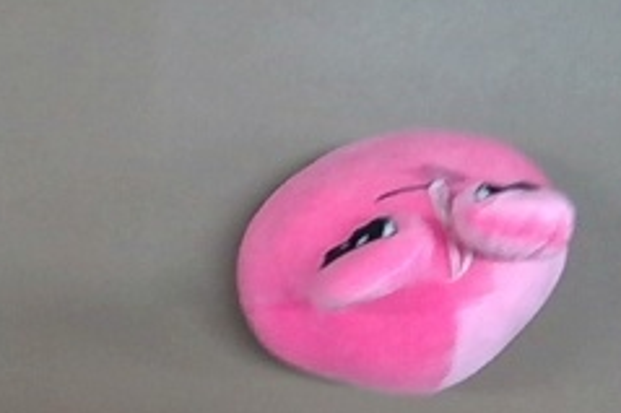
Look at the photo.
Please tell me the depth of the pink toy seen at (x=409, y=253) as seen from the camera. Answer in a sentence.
The distance from the camera to the pink toy seen at (x=409, y=253) is 19.2 inches.
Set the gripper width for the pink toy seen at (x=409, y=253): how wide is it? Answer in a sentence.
For the pink toy seen at (x=409, y=253), the width is 7.0 inches.
